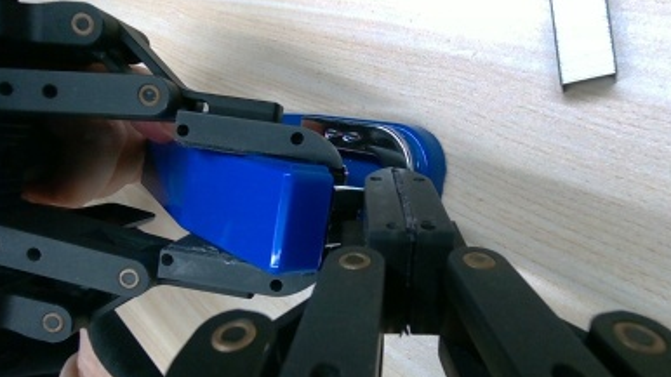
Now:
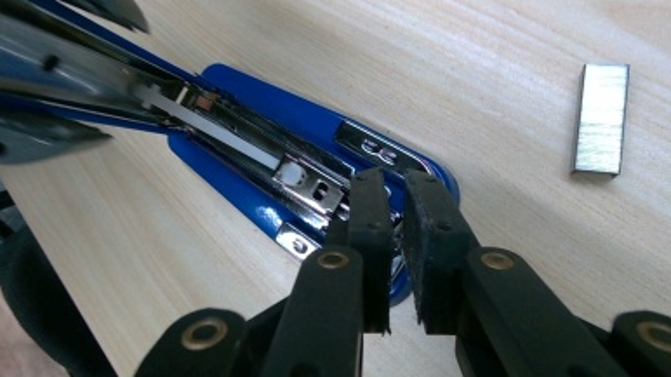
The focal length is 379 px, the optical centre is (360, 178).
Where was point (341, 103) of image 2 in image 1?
[314, 93]
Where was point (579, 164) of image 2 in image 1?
[567, 77]
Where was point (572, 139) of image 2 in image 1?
[555, 52]
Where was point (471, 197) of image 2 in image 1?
[460, 149]
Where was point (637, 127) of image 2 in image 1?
[631, 13]
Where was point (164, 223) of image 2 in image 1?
hidden
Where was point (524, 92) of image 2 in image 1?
[490, 19]
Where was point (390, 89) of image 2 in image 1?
[356, 63]
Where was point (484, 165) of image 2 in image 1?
[466, 112]
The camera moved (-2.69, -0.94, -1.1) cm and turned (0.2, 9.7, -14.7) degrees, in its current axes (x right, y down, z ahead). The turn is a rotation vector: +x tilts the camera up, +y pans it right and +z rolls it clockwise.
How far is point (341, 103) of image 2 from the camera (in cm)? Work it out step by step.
Same point in image 1: (314, 93)
Lens distortion: small
Without the rotation = (314, 93) rotated by (-0.2, -9.7, 14.7) degrees = (272, 74)
Disparity in x = 272 - 341 = -69 px
Pixels from centre = 272 - 360 = -88 px
Depth = (focal length * move right - pixels from centre * move ahead) / disparity = (379 * (-2.69) - (-88) * (-1.1)) / (-69) = (-1019.51 - 96.8) / (-69) = -1116.31 / (-69) = 16.2 cm
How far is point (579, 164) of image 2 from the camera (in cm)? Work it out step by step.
Same point in image 1: (567, 77)
Lens distortion: small
Without the rotation = (567, 77) rotated by (-0.2, -9.7, 14.7) degrees = (507, 130)
Disparity in x = 507 - 579 = -72 px
Pixels from centre = 507 - 360 = 147 px
Depth = (focal length * move right - pixels from centre * move ahead) / disparity = (379 * (-2.69) - 147 * (-1.1)) / (-72) = (-1019.51 - (-161.7)) / (-72) = -857.81 / (-72) = 11.9 cm
